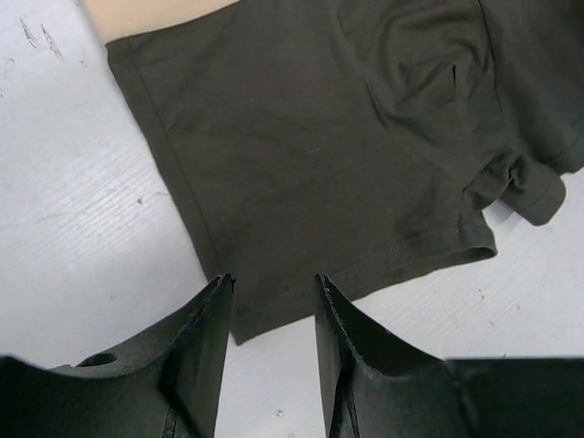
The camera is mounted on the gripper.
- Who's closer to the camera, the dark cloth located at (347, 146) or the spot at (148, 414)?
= spot at (148, 414)
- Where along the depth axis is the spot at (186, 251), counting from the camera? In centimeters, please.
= 21.7
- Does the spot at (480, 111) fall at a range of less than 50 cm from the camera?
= Yes
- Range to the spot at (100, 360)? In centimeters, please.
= 7.0
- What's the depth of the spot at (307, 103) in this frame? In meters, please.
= 0.222
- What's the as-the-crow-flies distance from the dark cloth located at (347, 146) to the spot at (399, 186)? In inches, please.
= 1.6
